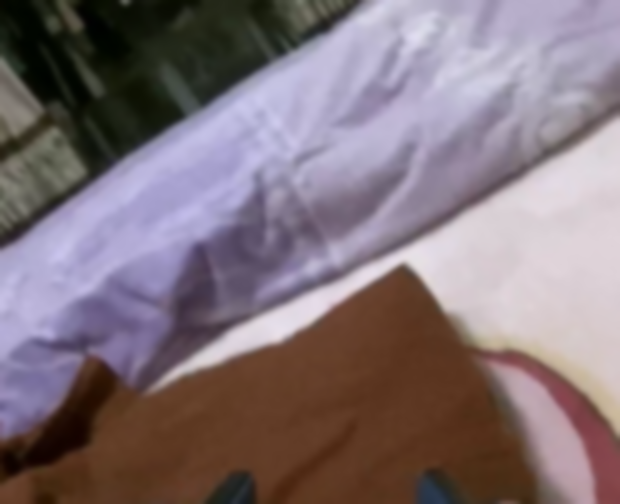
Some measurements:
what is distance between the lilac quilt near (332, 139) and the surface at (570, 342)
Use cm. about 30.9 cm
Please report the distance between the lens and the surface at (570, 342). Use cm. about 26.3 cm
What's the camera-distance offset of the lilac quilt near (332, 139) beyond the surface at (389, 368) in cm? about 24.9 cm
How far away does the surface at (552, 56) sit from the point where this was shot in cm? about 44.9 cm
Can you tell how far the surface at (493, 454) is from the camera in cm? about 18.4 cm
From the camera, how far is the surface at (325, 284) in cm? about 44.9 cm
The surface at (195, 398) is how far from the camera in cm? about 35.1 cm
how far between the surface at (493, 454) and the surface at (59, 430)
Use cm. about 33.8 cm
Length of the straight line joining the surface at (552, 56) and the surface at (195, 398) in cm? about 37.9 cm
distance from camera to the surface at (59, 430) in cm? about 40.5 cm
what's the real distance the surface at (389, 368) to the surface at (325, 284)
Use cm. about 18.3 cm
